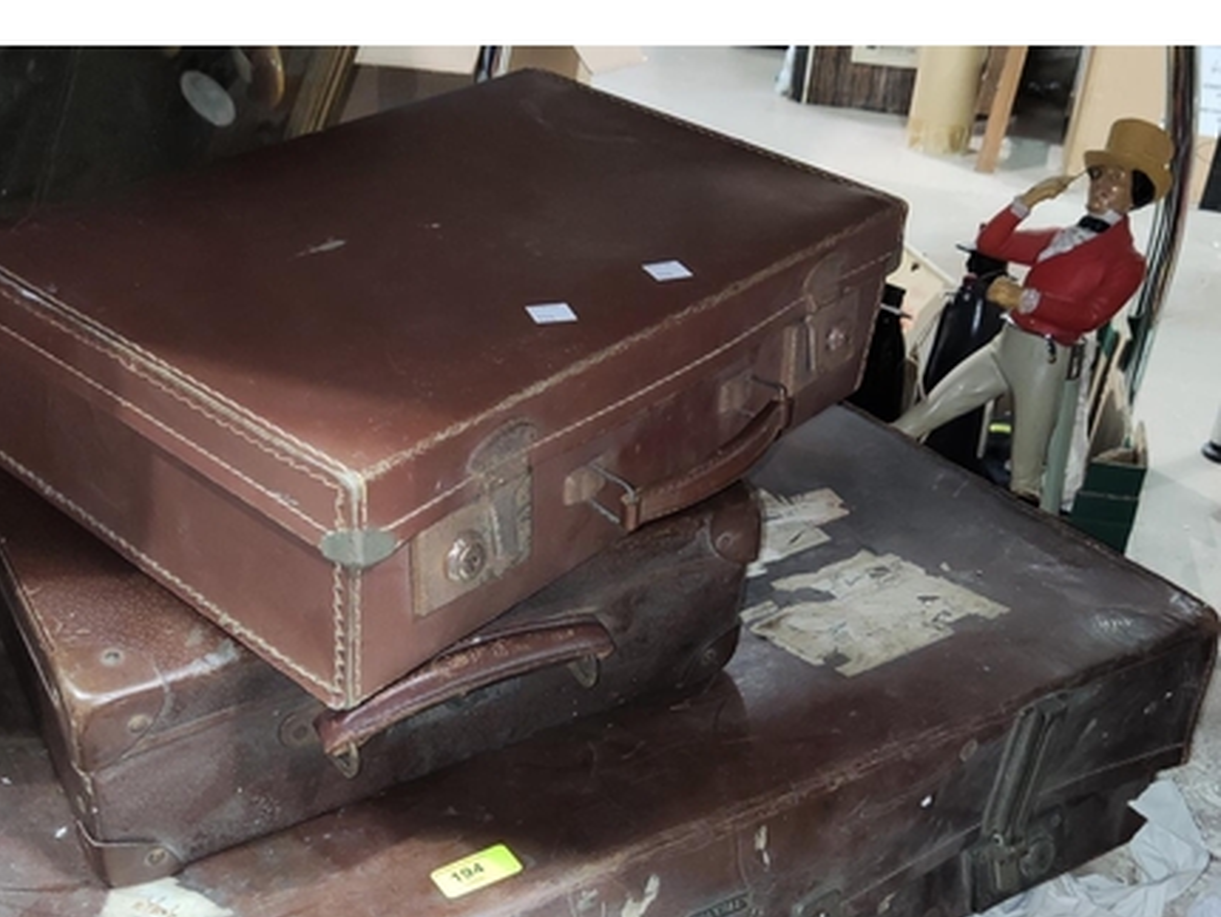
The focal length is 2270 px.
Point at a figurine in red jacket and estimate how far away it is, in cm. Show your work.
Position in the image: (1054, 296)
Edge pixels: (1009, 486), (1145, 123)
Apparent span = sqrt((1145 - 1009)^2 + (486 - 123)^2) = 388 px
True span: about 25.0 cm
Depth = focal length * true span / apparent span = 2270 * 25.0 / 388 = 146.3 cm
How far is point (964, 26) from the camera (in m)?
0.785
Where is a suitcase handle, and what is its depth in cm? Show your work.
Position in the image: (464, 679)
Edge pixels: (319, 736), (603, 628)
Apparent span = sqrt((603 - 319)^2 + (736 - 628)^2) = 304 px
True span: about 13.7 cm
Depth = focal length * true span / apparent span = 2270 * 13.7 / 304 = 102.3 cm
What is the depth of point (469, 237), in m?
1.084
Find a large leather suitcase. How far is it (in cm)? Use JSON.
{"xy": [509, 878], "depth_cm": 105.8}
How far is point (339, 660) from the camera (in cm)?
97.0
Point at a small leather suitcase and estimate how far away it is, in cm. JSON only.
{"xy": [413, 361], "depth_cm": 98.3}
